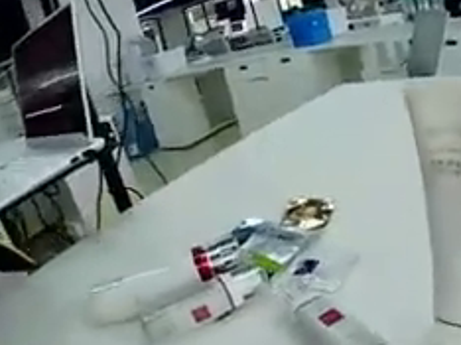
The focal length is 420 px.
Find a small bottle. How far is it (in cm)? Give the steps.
Location: (229, 292)
Endpoints: (148, 338), (261, 274)
Apparent size = sqrt((261 - 148)^2 + (338 - 274)^2) = 130 px
True size ≈ 12.0 cm
Depth = focal length * true size / apparent size = 420 * 12.0 / 130 = 38.8 cm
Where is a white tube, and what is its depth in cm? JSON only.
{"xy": [460, 115], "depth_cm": 19.0}
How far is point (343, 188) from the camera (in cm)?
54.9
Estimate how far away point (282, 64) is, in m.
2.782
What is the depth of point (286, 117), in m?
0.995
